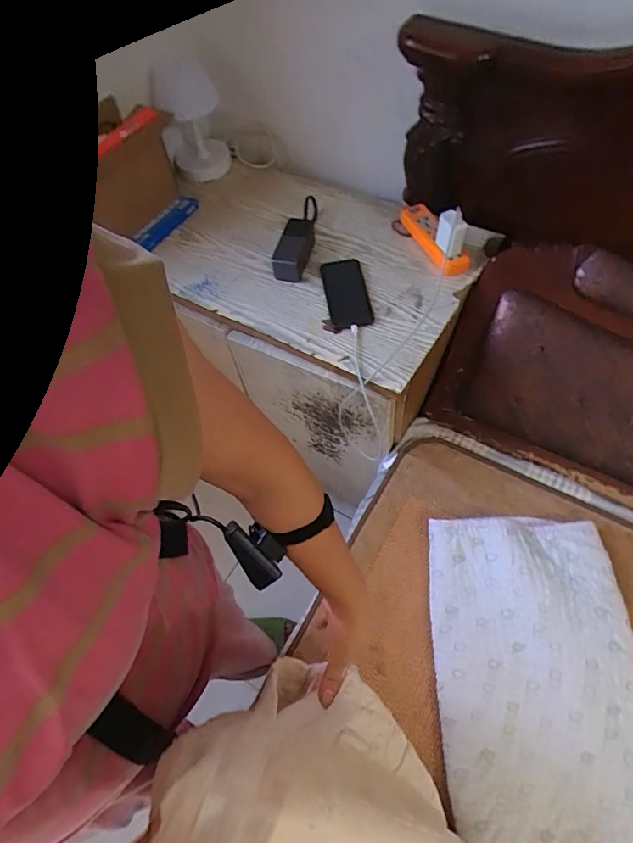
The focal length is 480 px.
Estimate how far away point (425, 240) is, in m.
0.931
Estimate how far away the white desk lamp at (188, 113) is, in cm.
106.0
